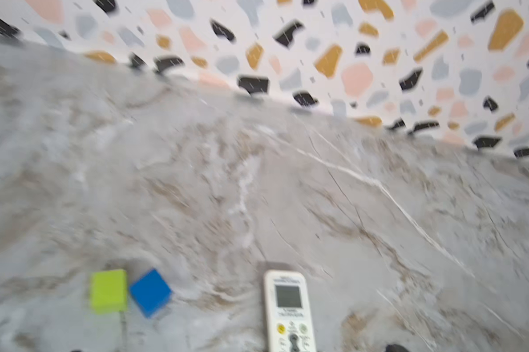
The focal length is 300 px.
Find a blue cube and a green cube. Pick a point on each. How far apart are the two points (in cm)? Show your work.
Blue cube: at (150, 292), depth ≈ 29.0 cm
Green cube: at (109, 290), depth ≈ 28.2 cm
Gap across the image ≈ 3.7 cm
Depth gap = 29.0 - 28.2 = 0.8 cm
Distance = √(gap across the image² + depth gap²) = √(3.7² + 0.8²) = 3.8 cm
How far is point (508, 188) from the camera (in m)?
0.56
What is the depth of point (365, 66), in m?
0.50
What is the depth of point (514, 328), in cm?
40.4
